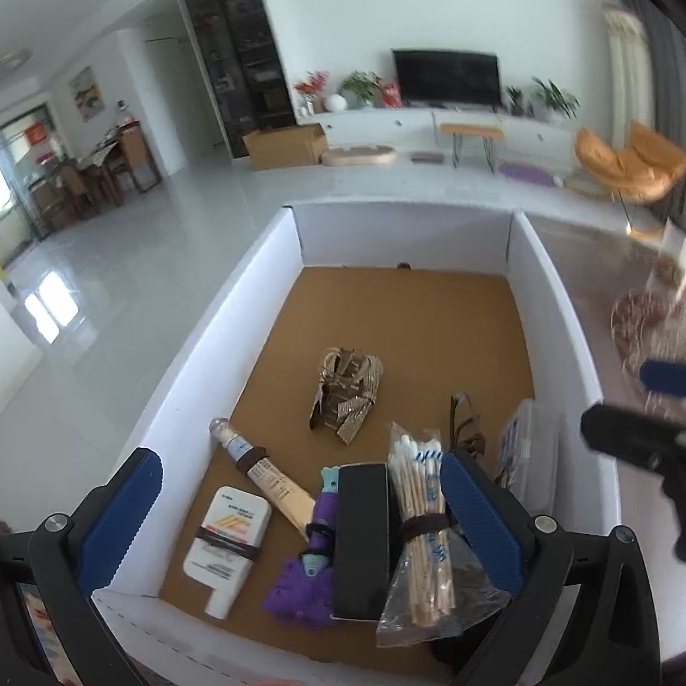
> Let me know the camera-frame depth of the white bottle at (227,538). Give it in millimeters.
235 mm
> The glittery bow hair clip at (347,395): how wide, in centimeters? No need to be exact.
6 cm
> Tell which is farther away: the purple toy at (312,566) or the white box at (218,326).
The white box
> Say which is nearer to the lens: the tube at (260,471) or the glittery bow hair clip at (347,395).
The tube
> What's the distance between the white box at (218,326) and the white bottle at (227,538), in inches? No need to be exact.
7 in
